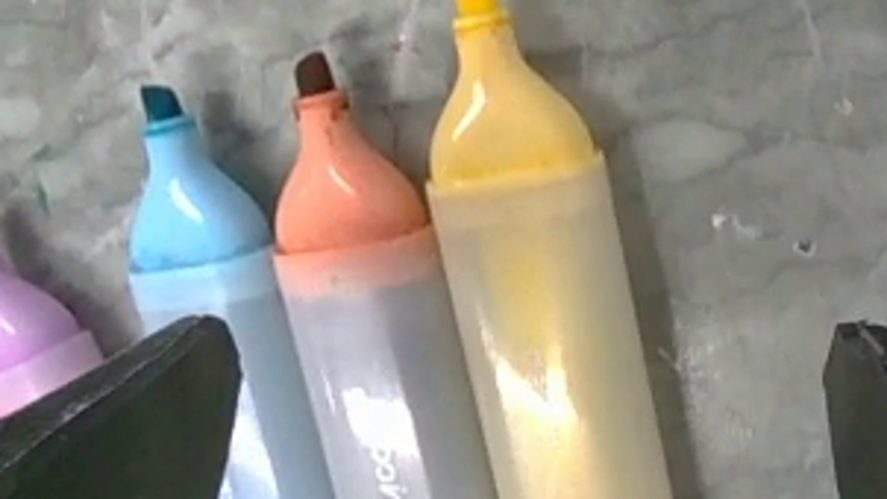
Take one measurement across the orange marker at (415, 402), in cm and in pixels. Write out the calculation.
Actual span: about 2.1 cm
Edges: (322, 426), (467, 390)
Apparent span = sqrt((467 - 322)^2 + (426 - 390)^2) = 149 px
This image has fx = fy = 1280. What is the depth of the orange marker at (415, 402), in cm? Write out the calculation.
Depth = focal length * actual span / apparent span = 1280 * 2.1 / 149 = 18.0 cm
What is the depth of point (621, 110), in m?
0.166
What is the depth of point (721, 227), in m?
0.167
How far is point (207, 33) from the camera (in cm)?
18.1
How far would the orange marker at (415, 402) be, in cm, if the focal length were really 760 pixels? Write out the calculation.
Depth = focal length * actual span / apparent span = 760 * 2.1 / 149 = 10.7 cm
